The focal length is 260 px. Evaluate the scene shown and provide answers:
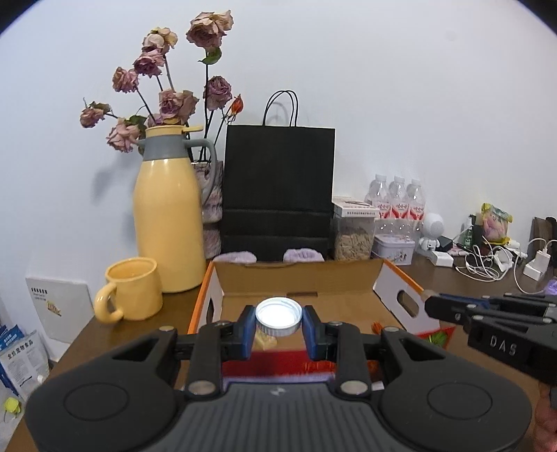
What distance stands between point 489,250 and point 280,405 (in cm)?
96.1

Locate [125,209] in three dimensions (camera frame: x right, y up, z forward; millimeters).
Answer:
(-463, 127, 678)

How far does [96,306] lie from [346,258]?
556 millimetres

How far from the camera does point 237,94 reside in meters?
0.594

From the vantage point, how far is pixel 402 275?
1.350 ft

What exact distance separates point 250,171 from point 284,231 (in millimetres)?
162

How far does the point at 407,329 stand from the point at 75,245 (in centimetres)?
99.2

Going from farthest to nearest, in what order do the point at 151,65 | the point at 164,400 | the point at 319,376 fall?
the point at 151,65, the point at 319,376, the point at 164,400

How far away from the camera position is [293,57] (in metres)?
0.561

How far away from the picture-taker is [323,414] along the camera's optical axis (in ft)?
0.164

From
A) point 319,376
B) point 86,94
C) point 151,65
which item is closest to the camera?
point 319,376

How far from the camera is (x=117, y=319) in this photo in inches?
13.77

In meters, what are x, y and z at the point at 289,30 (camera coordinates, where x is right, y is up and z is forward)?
(0.030, 0.619, 0.527)

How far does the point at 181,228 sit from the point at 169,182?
0.287 feet

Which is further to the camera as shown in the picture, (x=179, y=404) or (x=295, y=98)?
(x=295, y=98)

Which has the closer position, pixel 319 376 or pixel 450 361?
pixel 450 361

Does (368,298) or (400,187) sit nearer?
(368,298)

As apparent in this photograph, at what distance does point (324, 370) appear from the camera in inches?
10.09

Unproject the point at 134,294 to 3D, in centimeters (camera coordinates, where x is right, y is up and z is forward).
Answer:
(-22.7, -6.8, 35.8)

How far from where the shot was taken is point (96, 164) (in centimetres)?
62.3

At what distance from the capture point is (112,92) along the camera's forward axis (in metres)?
0.549

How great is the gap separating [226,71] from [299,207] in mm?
430

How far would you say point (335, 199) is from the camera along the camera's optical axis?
653 millimetres
